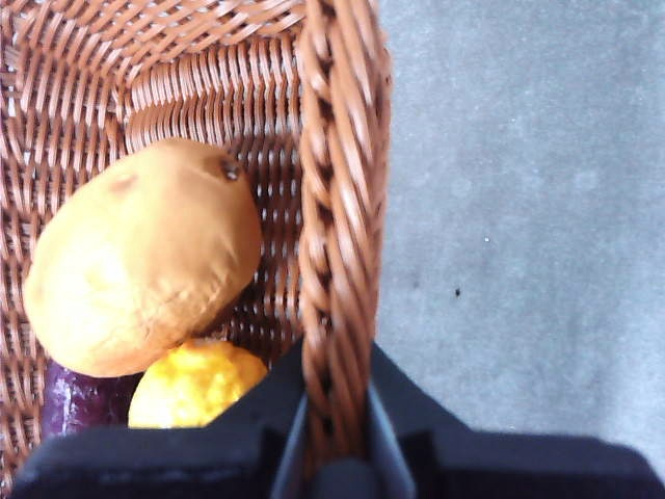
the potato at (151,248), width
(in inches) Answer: 3.1 in
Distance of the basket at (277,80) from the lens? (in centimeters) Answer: 18.0 cm
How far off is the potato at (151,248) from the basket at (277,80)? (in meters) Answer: 0.085 m
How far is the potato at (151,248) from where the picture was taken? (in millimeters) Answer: 134 mm
